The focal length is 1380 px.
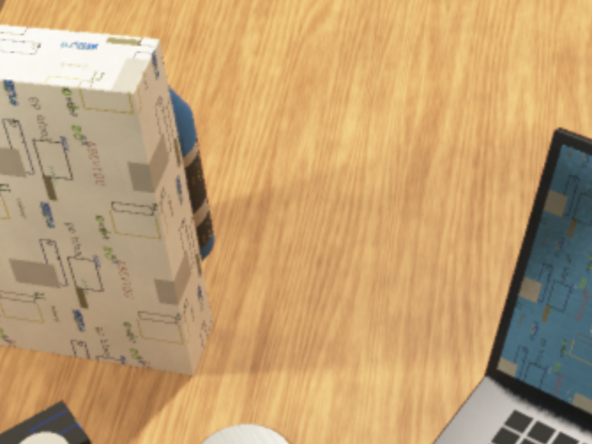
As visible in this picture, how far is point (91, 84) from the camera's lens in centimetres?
91.2

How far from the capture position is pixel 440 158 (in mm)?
1270

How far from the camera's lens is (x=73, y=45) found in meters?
0.942

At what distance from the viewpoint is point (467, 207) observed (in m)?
1.224

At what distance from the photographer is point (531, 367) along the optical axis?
1054mm

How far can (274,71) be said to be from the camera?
137.6 cm

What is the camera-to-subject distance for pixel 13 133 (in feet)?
3.145
